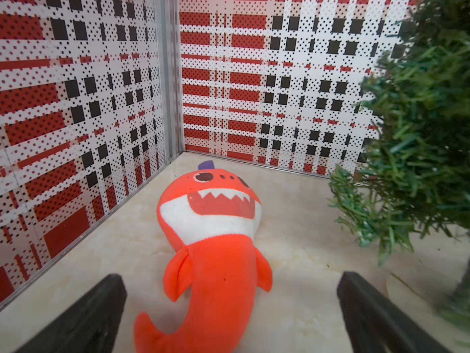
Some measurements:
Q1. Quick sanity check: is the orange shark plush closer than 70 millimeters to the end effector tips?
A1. no

